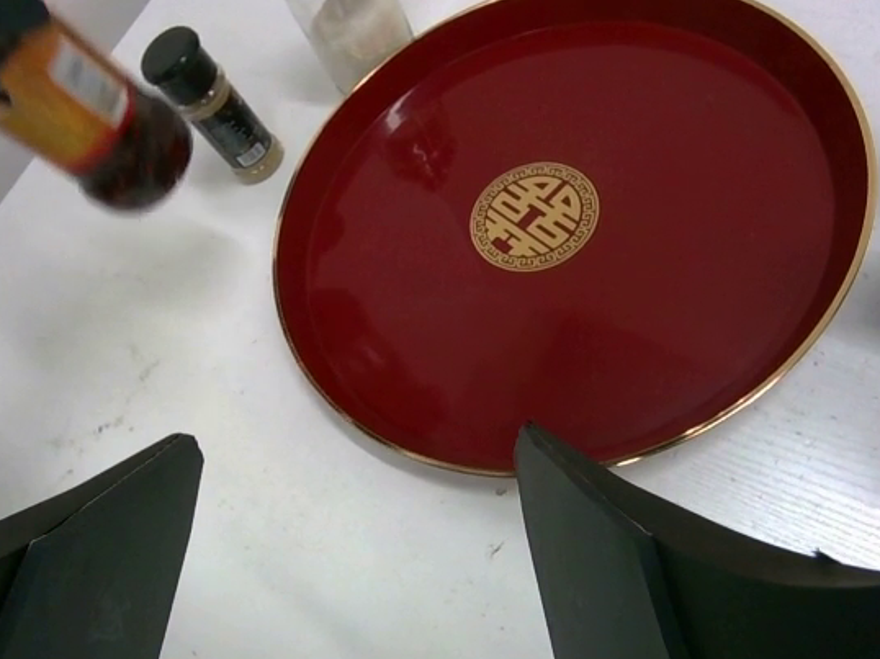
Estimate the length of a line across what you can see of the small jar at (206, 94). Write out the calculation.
True size: about 11.0 cm
Opposite edges: (155, 39), (276, 169)
Apparent size = sqrt((276 - 155)^2 + (169 - 39)^2) = 178 px
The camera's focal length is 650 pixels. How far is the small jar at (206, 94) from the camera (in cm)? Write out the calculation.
Depth = focal length * true size / apparent size = 650 * 11.0 / 178 = 40.2 cm
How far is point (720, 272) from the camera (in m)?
0.302
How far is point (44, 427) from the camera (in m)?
0.449
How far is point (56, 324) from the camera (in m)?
0.486
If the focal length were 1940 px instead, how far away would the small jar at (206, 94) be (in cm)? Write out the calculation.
Depth = focal length * true size / apparent size = 1940 * 11.0 / 178 = 119.9 cm
